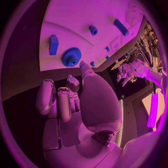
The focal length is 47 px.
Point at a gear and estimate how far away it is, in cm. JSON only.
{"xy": [71, 57], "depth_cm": 11.8}
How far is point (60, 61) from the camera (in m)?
0.132
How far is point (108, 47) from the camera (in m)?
0.182
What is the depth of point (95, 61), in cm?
26.5
